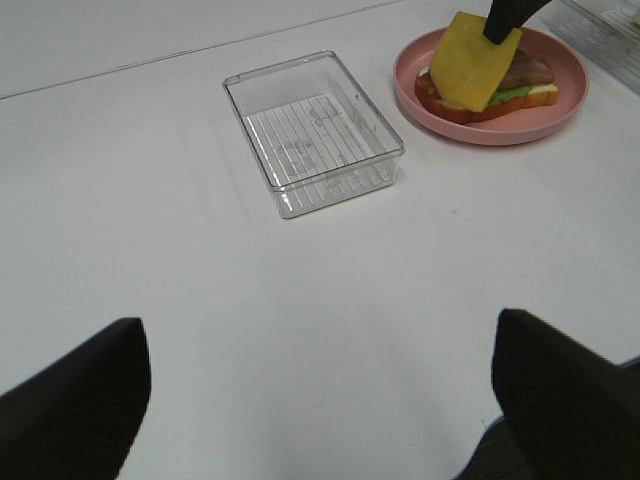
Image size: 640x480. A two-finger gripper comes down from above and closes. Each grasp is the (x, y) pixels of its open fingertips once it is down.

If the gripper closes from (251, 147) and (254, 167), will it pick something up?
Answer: No

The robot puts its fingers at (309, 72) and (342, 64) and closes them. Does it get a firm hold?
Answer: No

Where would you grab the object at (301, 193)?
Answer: [[238, 161], [267, 152]]

